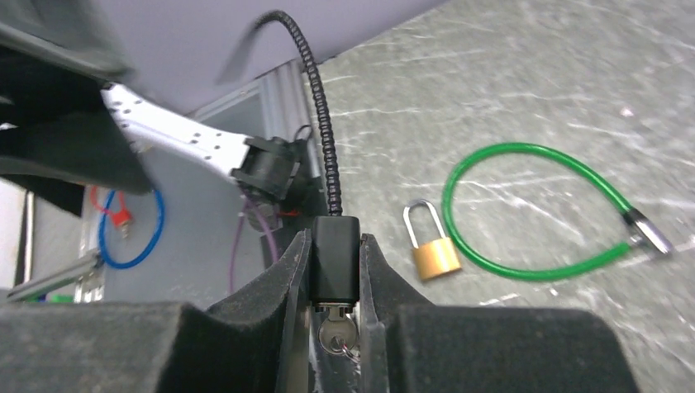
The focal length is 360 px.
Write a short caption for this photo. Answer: Robot gripper above assorted locks
Say which is more distant from the camera: the point at 462,331 or the point at 406,273. Answer: The point at 406,273 is the farther one.
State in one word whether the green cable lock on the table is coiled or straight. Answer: Coiled
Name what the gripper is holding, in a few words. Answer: A black cable lock
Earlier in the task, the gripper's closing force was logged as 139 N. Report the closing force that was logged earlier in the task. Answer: The logged closing force was 139 N.
Could you estimate how far the point at 267,111 is from the camera, in millimetres? No need to be exact. Answer: I'd say 712mm.
